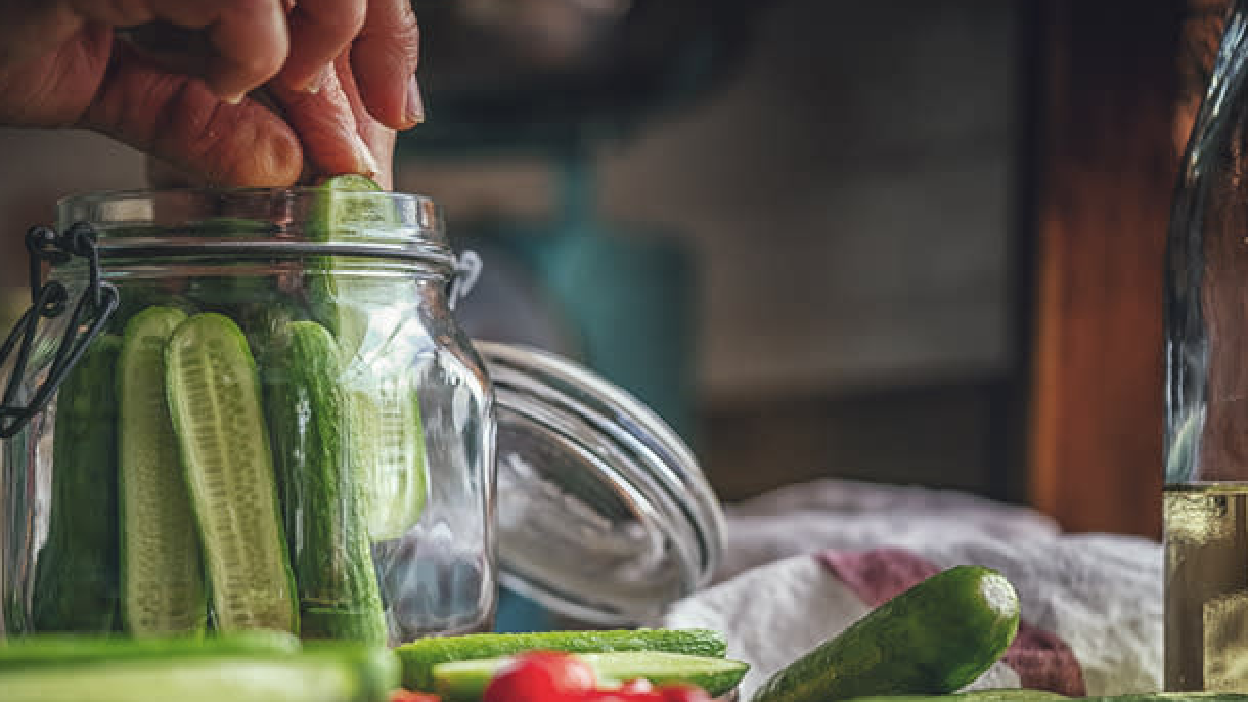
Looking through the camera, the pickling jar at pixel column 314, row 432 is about 574 mm away.
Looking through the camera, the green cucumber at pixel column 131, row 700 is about 449 mm away.
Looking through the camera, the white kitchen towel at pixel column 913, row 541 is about 728 mm away.
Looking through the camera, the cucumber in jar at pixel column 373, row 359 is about 595 mm away.
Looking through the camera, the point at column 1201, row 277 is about 606 mm away.
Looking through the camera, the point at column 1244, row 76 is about 609 mm away.
